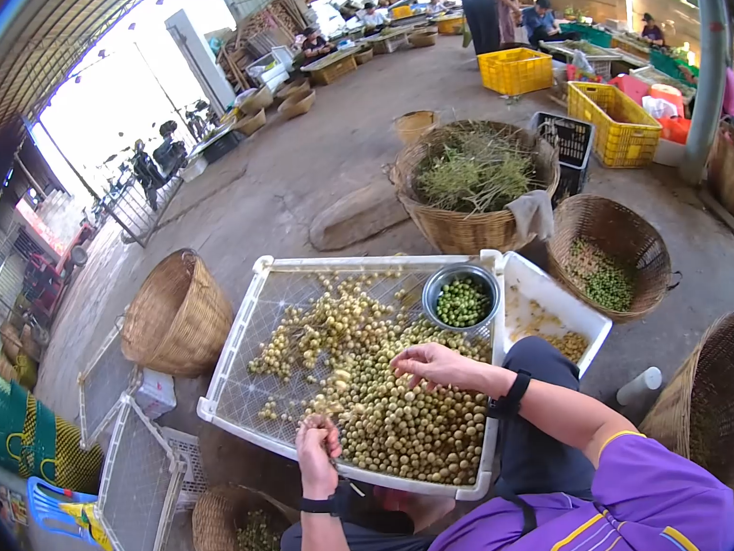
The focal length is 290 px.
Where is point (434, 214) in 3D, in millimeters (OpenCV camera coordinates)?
(190, -172, 806)

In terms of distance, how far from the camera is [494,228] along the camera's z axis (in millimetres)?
773

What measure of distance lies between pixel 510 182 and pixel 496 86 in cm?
169.5

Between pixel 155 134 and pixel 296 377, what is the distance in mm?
6232

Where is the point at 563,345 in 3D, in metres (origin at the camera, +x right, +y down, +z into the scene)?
(0.640, 0.229, 0.782)

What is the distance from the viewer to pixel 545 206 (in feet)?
2.237

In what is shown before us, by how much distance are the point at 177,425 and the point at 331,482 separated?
1.318 m

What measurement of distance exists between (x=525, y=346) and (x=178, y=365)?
4.105 feet

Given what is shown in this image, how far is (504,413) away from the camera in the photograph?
0.364 meters

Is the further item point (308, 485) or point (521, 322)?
point (521, 322)

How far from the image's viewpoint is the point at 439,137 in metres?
1.056

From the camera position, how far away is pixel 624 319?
2.046 feet

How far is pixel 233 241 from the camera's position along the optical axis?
1.862 m

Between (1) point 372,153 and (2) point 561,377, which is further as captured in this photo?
(1) point 372,153

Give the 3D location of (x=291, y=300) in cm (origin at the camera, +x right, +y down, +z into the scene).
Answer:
(-24.0, 7.9, 90.9)

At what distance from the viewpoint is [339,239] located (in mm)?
1425

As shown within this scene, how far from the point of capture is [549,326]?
2.745ft

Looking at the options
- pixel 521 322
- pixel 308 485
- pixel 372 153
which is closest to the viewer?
pixel 308 485

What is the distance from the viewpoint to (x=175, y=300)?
141.0 centimetres

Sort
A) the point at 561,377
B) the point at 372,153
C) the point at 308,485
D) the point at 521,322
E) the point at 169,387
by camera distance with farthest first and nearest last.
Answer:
the point at 372,153
the point at 169,387
the point at 521,322
the point at 561,377
the point at 308,485

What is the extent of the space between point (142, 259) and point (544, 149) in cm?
367.1

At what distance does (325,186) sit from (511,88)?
1.663m

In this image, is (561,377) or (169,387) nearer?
(561,377)
